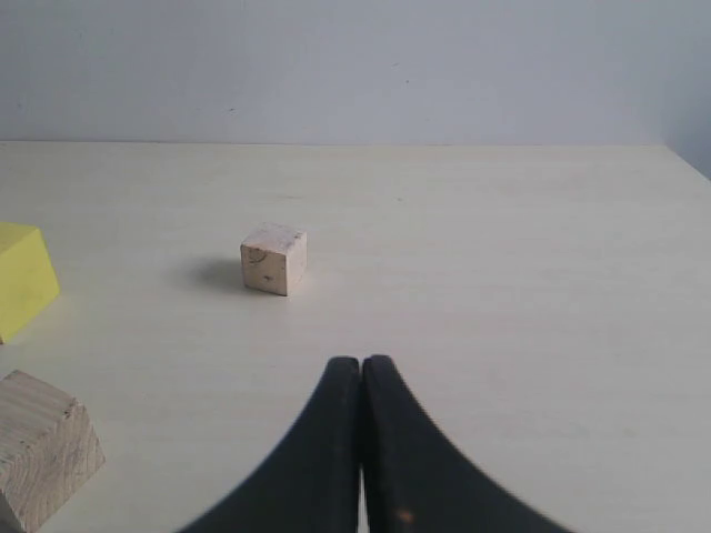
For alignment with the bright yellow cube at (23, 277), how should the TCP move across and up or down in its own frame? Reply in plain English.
To line the gripper up with the bright yellow cube at (23, 277) in its own frame, it should move 23.4 centimetres left and 8.5 centimetres down.
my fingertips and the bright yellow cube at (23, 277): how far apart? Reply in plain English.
The bright yellow cube at (23, 277) sits 36.2 centimetres from the gripper's fingertips.
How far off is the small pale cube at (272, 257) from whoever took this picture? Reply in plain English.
As far as I can tell, the small pale cube at (272, 257) is 41.9 centimetres from the camera.
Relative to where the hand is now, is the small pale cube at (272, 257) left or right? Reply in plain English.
Relative to the end effector, the small pale cube at (272, 257) falls on the left.
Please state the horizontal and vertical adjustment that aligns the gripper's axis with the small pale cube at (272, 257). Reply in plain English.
In the gripper's frame, pointing the fingers straight at the small pale cube at (272, 257) calls for a shift of 6.1 centimetres left and 8.2 centimetres down.
